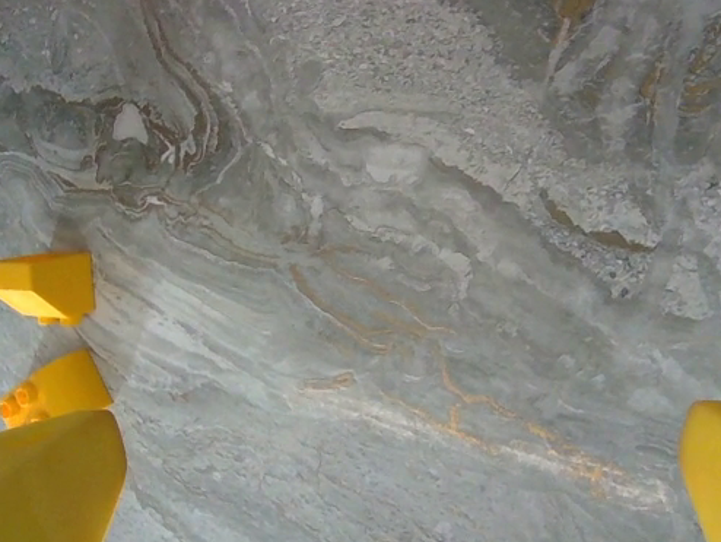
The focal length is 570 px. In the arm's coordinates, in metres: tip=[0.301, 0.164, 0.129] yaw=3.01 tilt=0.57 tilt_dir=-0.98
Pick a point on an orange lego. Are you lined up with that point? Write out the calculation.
Orange lego: pixel (48, 285)
Where the gripper would land: (528, 312)
Gap right in the picture ≈ -0.211 m
Gap up in the picture ≈ 0.005 m
Picture right, in the arm's axes = (cos(yaw), sin(yaw)) = (cos(3.01), sin(3.01)) = (-0.991, 0.131)
Picture up, in the arm's axes = (-sin(yaw), cos(yaw)) = (-0.131, -0.991)
Move = gap right × picture right + gap up × picture up = -0.211 × (-0.991, 0.131) + 0.005 × (-0.131, -0.991) = (0.208, -0.033) m
Goal = tip + move = (0.301, 0.164) + (0.208, -0.033) = (0.509, 0.131) m
Distance to move = √(0.208² + (-0.033)²) = 0.211 m
Lined up (within 0.02 m)? 0.211 ≥ 0.02, so no
